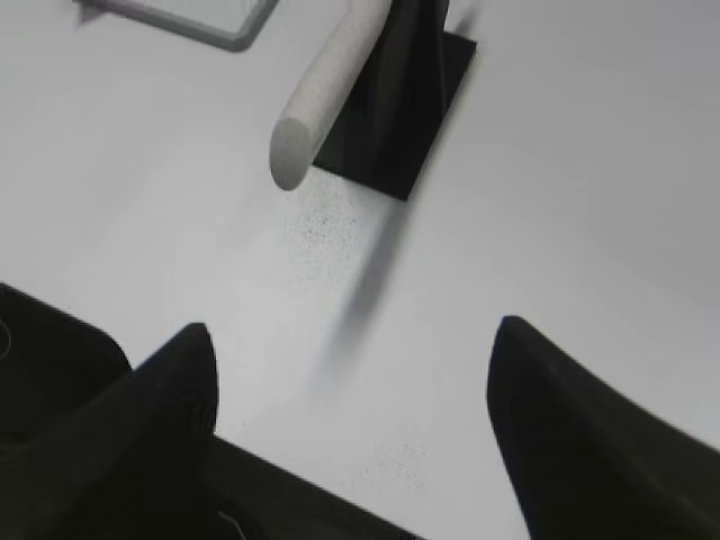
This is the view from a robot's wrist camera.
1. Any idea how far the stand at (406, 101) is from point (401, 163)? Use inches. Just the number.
1.8
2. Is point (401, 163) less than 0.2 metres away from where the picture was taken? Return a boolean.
false
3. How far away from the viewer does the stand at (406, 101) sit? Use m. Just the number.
0.395
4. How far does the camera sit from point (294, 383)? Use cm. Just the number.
32.6
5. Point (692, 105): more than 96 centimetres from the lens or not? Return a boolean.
false
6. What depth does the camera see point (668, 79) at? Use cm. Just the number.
43.5
